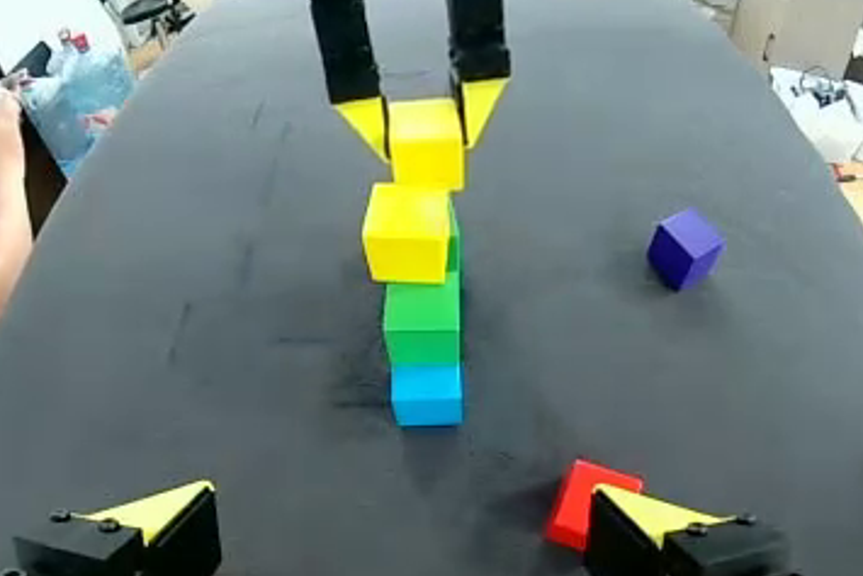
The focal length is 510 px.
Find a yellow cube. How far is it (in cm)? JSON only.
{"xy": [407, 232], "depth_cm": 19.1}
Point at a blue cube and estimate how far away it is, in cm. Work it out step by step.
Location: (429, 392)
Edge pixels: (392, 396), (460, 396)
Apparent size = 460 - 392 = 68 px
Real size: about 2.9 cm
Distance from the camera = focal length * real size / apparent size = 510 * 2.9 / 68 = 21.8 cm
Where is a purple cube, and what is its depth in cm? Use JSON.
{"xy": [686, 246], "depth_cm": 24.7}
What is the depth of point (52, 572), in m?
0.06
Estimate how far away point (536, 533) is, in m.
0.20
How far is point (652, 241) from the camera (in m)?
0.27
